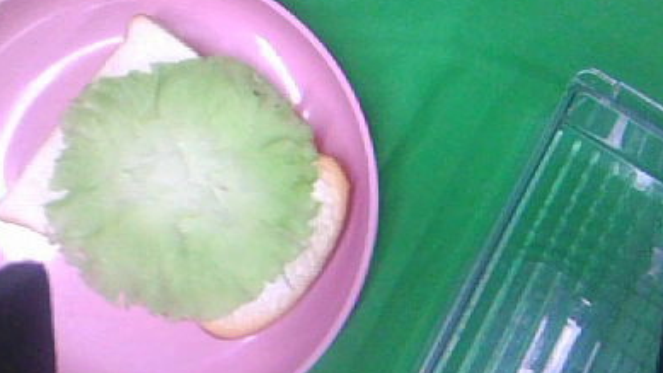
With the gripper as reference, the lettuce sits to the left.
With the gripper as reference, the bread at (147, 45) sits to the left.
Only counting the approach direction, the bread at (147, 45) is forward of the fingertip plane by 25.6 centimeters.
